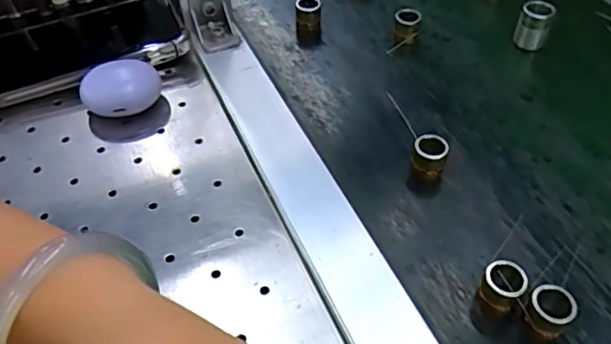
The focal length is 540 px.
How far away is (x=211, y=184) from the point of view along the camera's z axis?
0.33 metres

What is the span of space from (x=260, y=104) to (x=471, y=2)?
0.23 metres

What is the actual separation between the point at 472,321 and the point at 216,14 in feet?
0.97

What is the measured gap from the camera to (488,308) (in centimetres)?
28.2

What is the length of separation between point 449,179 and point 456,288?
0.264ft

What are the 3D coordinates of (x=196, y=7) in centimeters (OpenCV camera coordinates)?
(-8.5, -12.9, 42.4)

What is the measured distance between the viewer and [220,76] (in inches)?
16.02

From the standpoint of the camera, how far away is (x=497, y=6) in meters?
0.49

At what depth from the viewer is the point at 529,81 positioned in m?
0.41

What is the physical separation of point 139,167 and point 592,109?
31.8 centimetres

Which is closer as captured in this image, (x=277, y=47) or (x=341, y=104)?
(x=341, y=104)

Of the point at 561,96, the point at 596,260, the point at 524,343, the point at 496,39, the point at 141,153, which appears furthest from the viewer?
the point at 496,39

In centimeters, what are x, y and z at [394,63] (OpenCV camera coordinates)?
(6.8, -8.3, 41.5)

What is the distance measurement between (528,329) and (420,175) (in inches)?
4.36

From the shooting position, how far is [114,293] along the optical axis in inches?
6.58

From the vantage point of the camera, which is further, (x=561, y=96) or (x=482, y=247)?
(x=561, y=96)

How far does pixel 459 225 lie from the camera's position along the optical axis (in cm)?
31.9

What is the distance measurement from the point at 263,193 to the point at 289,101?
9.2cm

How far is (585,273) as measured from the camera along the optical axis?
29.2 centimetres

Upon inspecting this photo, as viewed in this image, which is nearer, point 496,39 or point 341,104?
point 341,104

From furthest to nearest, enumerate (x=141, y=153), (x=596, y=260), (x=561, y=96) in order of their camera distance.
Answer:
(x=561, y=96) → (x=141, y=153) → (x=596, y=260)

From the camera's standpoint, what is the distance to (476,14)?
47.2 cm

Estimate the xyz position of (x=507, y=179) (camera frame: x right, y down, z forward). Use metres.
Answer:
(0.129, 0.005, 0.345)
